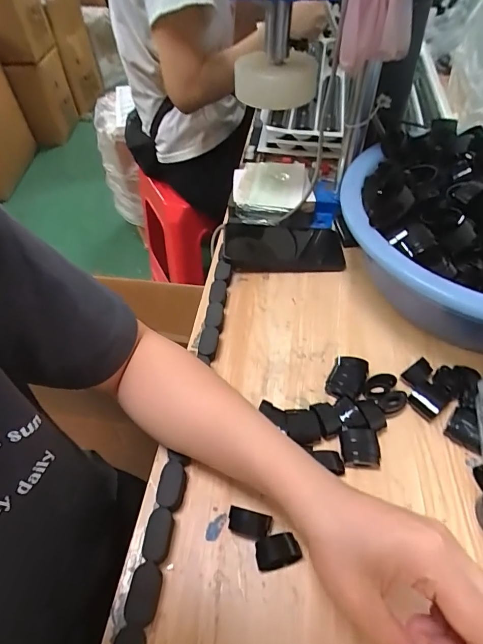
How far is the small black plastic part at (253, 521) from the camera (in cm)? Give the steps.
Edge pixels: (228, 518), (271, 530)
Physical size ≈ 3.5 cm
Apparent size = √((271 − 228)² + (530 − 518)²) = 45 px
Focal length ≈ 380 px
Distance from the camera = focal length × physical size ÷ apparent size = 380 × 3.5 ÷ 45 = 29.6 cm
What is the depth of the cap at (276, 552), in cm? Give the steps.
Edge pixels: (255, 558), (299, 546)
Physical size ≈ 3.5 cm
Apparent size = √((299 − 255)² + (558 − 546)²) = 46 px
Distance from the camera = focal length × physical size ÷ apparent size = 380 × 3.5 ÷ 46 = 28.9 cm
